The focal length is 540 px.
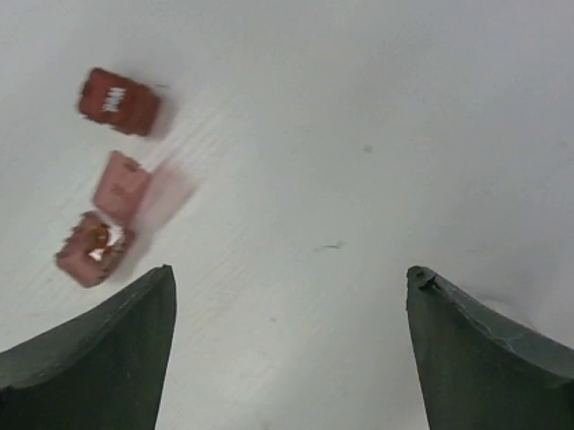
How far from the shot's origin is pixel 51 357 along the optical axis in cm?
8.5

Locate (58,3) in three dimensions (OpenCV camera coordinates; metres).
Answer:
(-0.140, -0.129, 0.328)

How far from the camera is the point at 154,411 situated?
124mm

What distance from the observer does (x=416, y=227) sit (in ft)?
0.975

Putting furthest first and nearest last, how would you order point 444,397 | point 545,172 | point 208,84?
point 208,84, point 545,172, point 444,397

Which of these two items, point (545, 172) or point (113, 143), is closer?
point (545, 172)

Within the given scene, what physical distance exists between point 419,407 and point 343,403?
4.2cm

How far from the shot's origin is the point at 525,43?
290 mm

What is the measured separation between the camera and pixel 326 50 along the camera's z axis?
1.003 feet

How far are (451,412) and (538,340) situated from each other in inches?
1.05

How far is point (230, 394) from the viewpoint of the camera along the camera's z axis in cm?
31.1

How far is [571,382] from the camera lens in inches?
2.77

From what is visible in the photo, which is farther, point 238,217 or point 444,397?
point 238,217

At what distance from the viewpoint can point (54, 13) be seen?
329mm

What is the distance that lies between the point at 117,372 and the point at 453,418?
0.066m

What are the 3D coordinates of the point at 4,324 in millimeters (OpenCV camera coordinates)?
(-174, 68, 331)

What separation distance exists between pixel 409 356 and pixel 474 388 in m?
0.211

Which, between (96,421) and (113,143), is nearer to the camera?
(96,421)

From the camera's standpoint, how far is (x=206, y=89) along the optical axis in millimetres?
315

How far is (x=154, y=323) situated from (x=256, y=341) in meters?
0.191

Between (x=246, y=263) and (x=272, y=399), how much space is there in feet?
0.260

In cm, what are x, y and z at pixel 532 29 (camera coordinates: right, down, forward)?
(13.5, -10.2, 29.0)

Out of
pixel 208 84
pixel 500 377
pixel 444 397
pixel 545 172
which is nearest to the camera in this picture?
pixel 500 377
